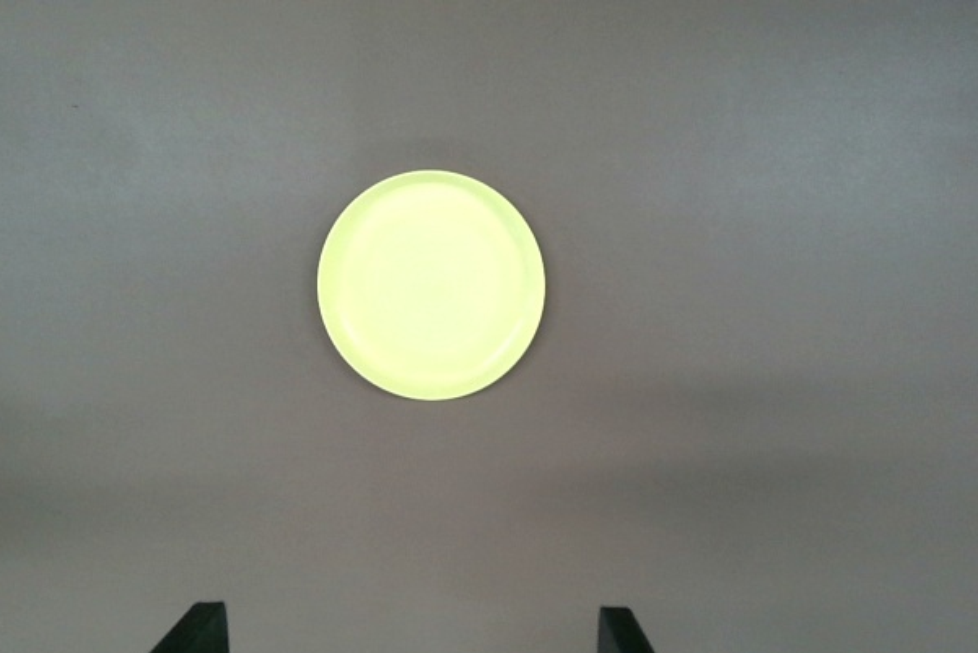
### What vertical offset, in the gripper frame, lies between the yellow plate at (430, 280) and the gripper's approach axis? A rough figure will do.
11 cm up

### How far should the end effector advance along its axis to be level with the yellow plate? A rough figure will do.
38 cm

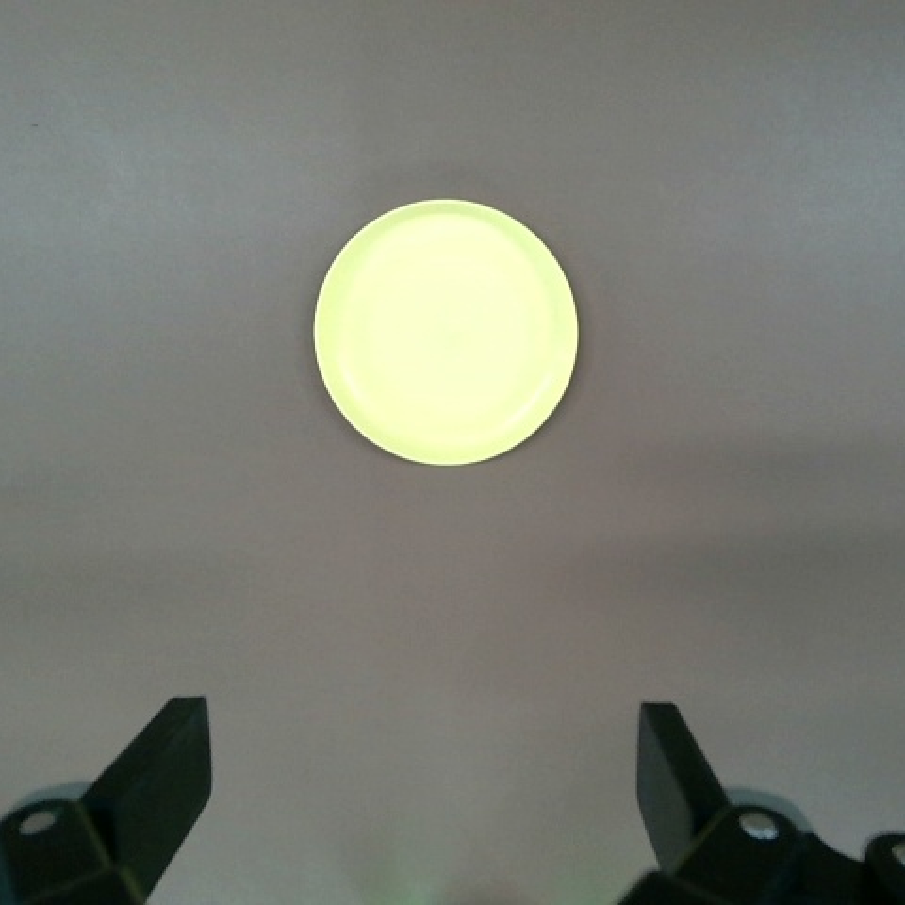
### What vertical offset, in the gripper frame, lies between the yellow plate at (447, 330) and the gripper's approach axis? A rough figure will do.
11 cm up

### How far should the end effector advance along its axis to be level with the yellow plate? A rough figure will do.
38 cm

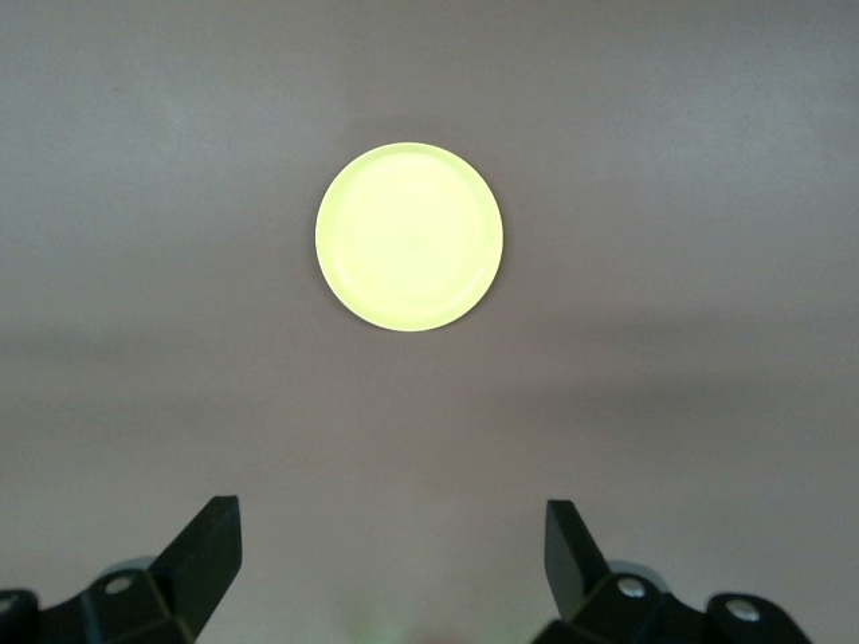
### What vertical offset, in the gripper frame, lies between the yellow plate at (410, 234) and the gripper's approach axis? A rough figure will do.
11 cm up

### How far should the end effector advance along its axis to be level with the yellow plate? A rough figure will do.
38 cm

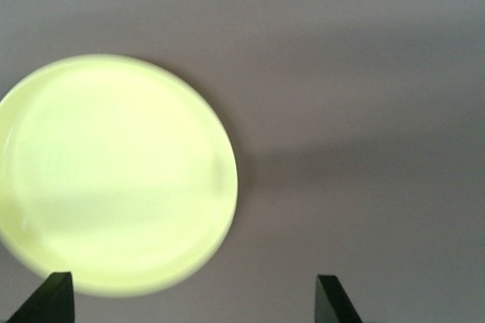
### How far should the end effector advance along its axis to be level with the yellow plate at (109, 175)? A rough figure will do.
14 cm

